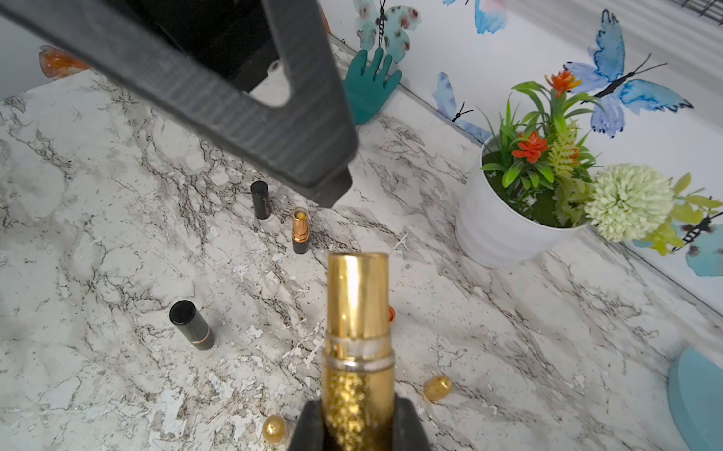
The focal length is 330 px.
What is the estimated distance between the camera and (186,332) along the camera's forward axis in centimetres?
26.2

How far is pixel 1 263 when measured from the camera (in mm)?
321

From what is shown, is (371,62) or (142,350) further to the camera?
(371,62)

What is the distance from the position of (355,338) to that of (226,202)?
0.371m

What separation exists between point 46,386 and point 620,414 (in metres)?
0.558

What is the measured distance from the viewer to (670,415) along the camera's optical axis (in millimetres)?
364

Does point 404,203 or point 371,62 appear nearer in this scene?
point 404,203

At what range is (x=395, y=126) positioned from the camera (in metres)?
0.537

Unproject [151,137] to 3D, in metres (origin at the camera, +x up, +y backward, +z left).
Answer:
(0.112, -0.440, 0.287)

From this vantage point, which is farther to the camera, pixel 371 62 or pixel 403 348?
pixel 371 62

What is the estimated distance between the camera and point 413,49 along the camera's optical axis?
0.580 m

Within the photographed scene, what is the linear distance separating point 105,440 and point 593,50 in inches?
25.22

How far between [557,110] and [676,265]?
35.5cm

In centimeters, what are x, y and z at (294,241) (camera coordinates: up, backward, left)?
(-1.7, -36.7, 7.5)

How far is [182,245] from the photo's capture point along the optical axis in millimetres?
366

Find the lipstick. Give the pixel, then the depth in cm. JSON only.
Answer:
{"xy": [357, 298], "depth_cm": 8.0}

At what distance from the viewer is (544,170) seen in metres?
0.300

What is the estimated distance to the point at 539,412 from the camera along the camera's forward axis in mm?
341
